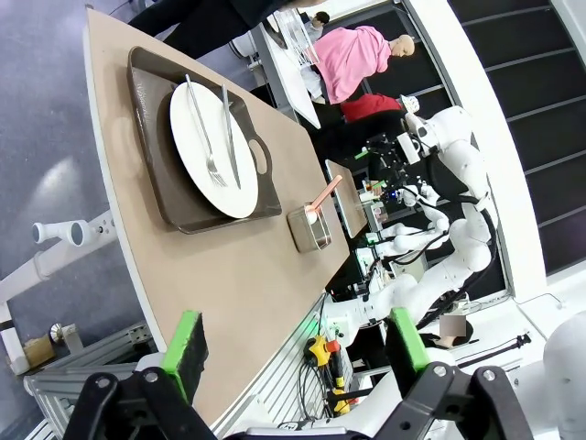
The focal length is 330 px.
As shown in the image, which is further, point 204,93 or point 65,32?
point 65,32

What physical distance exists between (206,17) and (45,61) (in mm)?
773

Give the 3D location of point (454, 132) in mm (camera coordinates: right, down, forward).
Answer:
(432, -246, 793)

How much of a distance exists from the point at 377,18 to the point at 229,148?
16.177 ft

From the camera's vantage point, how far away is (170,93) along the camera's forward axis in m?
0.491

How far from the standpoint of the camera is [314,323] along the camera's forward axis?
1187mm

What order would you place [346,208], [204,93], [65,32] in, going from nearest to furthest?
[204,93], [65,32], [346,208]

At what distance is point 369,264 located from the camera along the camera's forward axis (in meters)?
2.436

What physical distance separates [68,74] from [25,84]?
0.895ft

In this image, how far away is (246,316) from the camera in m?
0.512

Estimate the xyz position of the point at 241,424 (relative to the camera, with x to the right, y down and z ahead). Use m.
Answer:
(-0.103, 0.401, 0.581)

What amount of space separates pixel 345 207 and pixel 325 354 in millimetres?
1535

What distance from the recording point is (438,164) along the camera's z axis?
83.9 cm

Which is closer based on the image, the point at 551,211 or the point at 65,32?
the point at 65,32

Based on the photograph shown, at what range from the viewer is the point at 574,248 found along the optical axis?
12.884ft

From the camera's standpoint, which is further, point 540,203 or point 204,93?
point 540,203

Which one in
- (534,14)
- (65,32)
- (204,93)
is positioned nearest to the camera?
(204,93)

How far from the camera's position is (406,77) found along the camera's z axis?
4366 mm

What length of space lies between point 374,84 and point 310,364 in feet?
14.802

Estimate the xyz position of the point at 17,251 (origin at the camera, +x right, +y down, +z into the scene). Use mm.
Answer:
(-927, 90, 848)

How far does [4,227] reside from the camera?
32.09 inches

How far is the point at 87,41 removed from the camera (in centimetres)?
33.7

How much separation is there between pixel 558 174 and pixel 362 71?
3.825 meters
